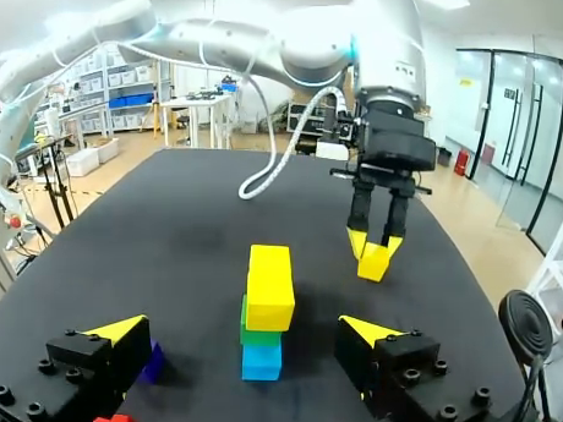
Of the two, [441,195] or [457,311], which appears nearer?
[457,311]

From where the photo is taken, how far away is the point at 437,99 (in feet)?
12.66

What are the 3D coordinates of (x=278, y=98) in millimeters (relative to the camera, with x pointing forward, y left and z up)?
(3894, 15, 1812)

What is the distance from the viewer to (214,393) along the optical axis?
0.540ft

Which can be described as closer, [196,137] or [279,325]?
[279,325]

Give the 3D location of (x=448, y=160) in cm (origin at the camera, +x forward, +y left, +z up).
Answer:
(389.2, -301.5, 94.1)

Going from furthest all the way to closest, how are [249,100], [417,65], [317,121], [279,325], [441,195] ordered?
[249,100]
[317,121]
[441,195]
[417,65]
[279,325]

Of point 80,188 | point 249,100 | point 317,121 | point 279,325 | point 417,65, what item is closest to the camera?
point 279,325

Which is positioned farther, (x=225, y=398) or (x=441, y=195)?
(x=441, y=195)

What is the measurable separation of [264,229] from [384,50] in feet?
0.96

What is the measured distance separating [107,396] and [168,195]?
17.02 inches

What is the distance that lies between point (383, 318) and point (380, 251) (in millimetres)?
82

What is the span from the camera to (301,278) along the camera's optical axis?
0.30m

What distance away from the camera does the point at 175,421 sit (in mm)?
136

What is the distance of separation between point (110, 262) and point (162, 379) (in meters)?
0.18

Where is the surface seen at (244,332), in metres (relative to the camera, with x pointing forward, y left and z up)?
(0.183, 0.027, -0.093)

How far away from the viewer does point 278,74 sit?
323mm

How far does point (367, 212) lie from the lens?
302 millimetres

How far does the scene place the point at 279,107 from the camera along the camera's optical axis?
395.4 centimetres

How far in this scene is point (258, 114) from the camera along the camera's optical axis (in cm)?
395.6

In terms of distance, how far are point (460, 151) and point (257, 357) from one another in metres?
4.88

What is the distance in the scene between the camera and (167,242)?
1.073 feet

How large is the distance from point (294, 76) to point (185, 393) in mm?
380
